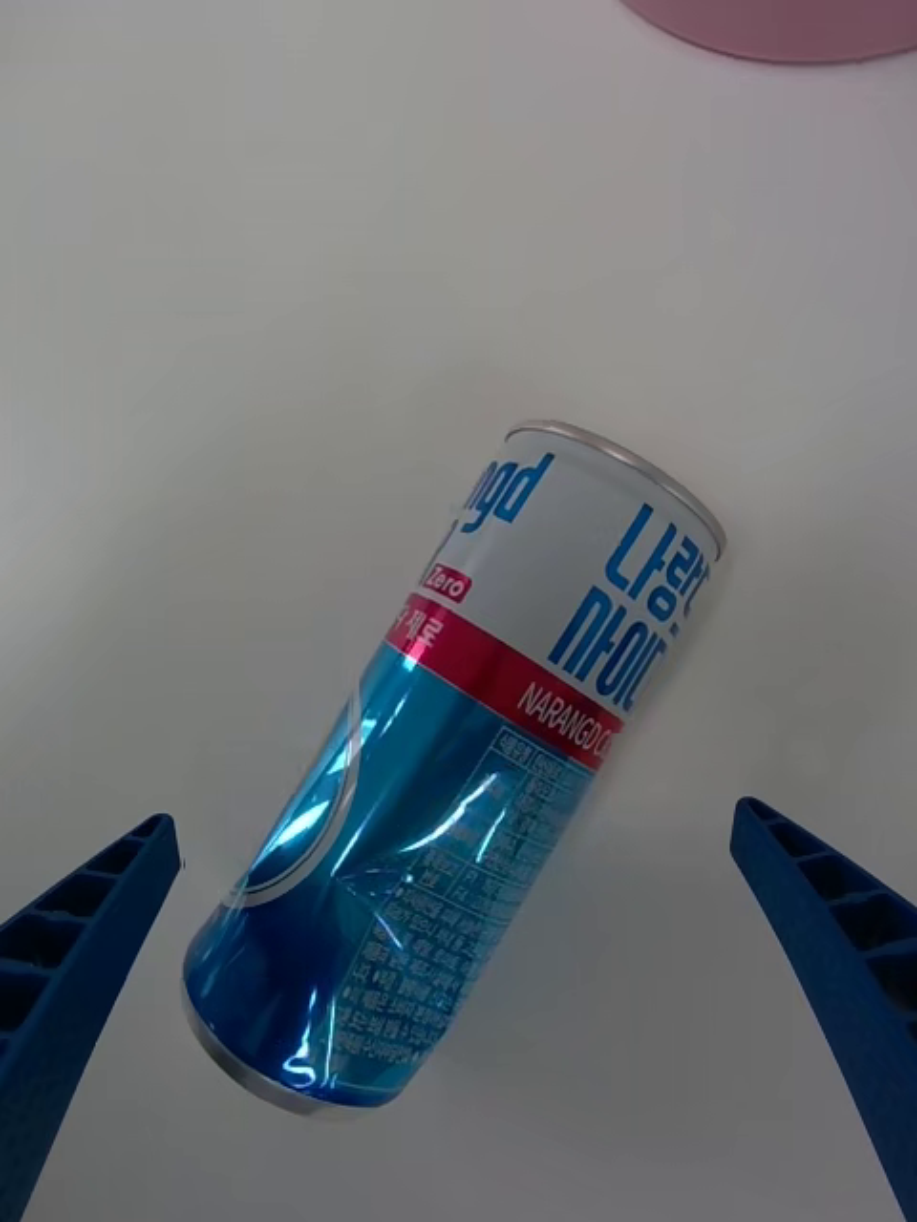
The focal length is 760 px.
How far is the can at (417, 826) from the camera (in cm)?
13.3
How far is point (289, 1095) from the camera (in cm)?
12.8
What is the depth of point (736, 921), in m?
0.164
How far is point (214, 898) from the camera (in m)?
0.188
